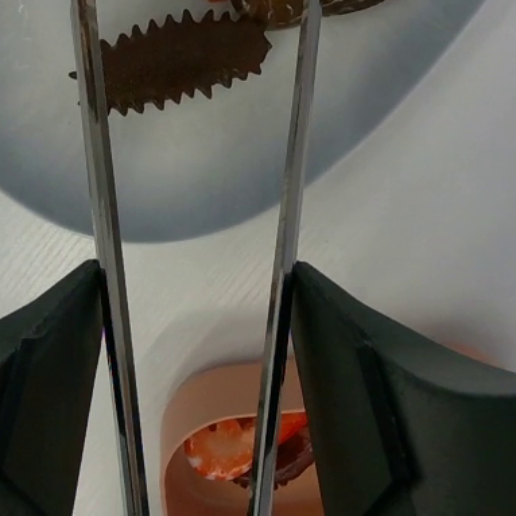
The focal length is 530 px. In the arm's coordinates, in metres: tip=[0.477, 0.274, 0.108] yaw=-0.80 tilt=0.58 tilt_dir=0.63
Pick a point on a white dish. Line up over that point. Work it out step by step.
White dish: pixel (200, 162)
Spot straight below the gripper: (180, 191)
Gap right in the image ≈ 0.009 m
Gap up in the image ≈ 0.011 m
Image right, in the arm's axes = (cos(yaw), sin(yaw)) = (cos(-0.80), sin(-0.80)) = (0.697, -0.717)
Image up, in the arm's axes = (-sin(yaw), cos(yaw)) = (0.717, 0.697)
Move = gap right × image right + gap up × image up = 0.009 × (0.697, -0.717) + 0.011 × (0.717, 0.697) = (0.014, 0.001) m
Goal = tip + move = (0.477, 0.274) + (0.014, 0.001) = (0.491, 0.275) m
Length of the move = √(0.014² + 0.001²) = 0.014 m
Lined up already (within 0.02 m)? 0.014 < 0.02, so yes
